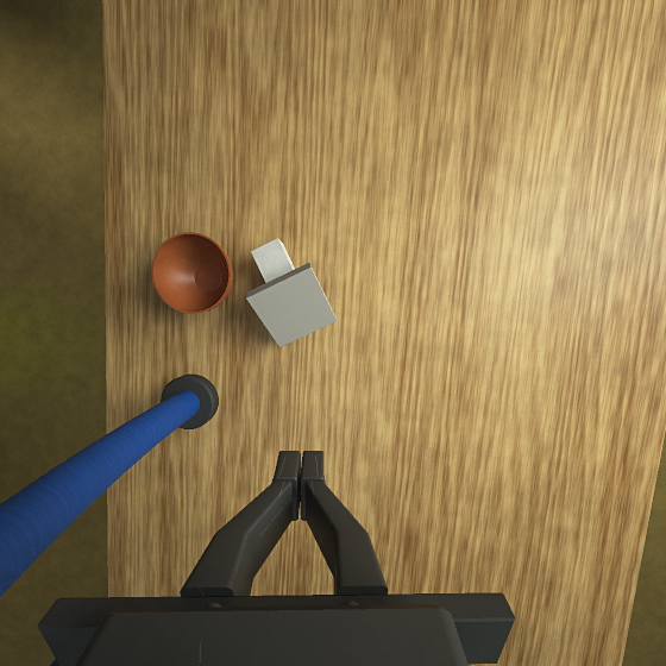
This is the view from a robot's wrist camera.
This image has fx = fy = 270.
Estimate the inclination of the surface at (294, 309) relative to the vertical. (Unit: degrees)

60 degrees.

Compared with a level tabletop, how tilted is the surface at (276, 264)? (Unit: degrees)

0 degrees.

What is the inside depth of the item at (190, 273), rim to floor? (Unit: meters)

0.052 meters.

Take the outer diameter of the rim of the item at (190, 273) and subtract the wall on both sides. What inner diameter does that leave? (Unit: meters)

0.111 meters.

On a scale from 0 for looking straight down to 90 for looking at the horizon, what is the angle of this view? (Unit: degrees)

6 degrees.

